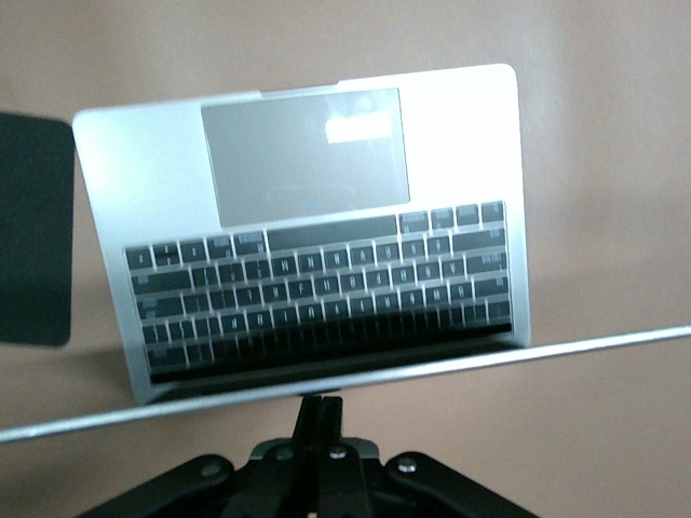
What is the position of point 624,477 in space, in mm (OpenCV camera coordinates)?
(235, 183, 354)

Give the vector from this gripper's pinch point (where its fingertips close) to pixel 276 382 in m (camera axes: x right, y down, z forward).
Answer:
(-0.043, 0.027, 0.148)

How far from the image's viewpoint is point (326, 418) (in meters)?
0.142

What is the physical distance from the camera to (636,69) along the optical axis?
0.987 ft

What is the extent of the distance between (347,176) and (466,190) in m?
0.087

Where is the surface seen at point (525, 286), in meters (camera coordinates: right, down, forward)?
(0.134, 0.017, 0.316)

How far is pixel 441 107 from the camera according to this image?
29.1 centimetres

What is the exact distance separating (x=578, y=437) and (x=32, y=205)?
452 mm

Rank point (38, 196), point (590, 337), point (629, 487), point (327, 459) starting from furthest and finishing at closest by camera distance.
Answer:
point (629, 487) > point (590, 337) > point (38, 196) > point (327, 459)

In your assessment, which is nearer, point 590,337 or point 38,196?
point 38,196

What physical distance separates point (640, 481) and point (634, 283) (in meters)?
0.176

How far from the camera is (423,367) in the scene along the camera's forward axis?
1.053 ft

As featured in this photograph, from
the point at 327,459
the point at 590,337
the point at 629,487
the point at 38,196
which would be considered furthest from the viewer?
the point at 629,487

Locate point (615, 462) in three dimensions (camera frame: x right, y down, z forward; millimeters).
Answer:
(226, 168, 351)

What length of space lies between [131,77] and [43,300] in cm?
16.9

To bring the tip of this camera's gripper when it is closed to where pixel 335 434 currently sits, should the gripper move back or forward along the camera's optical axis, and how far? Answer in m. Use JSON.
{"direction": "back", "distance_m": 0.032}

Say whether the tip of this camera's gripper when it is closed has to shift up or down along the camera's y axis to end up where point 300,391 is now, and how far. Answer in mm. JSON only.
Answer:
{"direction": "down", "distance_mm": 34}

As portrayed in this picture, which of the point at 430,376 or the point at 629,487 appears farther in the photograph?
the point at 629,487

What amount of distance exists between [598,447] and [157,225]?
391 mm

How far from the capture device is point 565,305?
1.067 ft

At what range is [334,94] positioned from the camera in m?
0.285

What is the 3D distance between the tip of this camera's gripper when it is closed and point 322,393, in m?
0.163

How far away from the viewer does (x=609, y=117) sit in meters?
0.305

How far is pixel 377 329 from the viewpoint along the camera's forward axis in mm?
311

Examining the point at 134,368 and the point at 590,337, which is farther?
the point at 590,337

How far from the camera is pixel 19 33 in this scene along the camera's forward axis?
269 millimetres

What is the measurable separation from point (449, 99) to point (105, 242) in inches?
10.19
